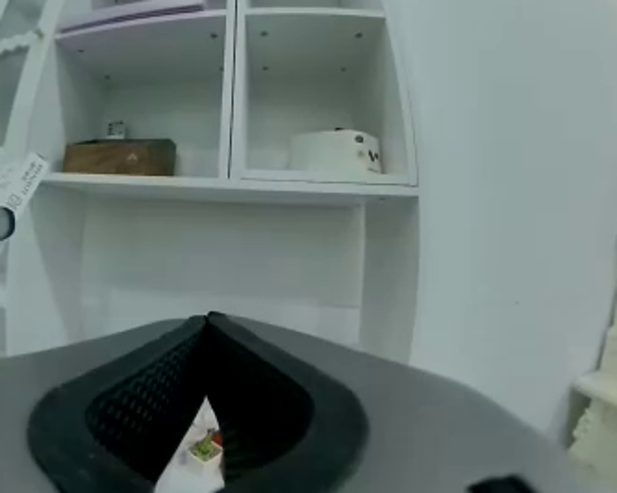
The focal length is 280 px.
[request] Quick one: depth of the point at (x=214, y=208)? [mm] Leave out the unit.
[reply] 643
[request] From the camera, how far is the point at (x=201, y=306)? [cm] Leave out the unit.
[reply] 66
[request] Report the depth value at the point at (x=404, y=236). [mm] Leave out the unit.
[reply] 485
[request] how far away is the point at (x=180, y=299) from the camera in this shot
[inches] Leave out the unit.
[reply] 26
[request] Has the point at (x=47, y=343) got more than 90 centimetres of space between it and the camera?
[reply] No.
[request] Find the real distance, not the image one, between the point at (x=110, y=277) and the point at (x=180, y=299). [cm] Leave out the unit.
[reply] 20
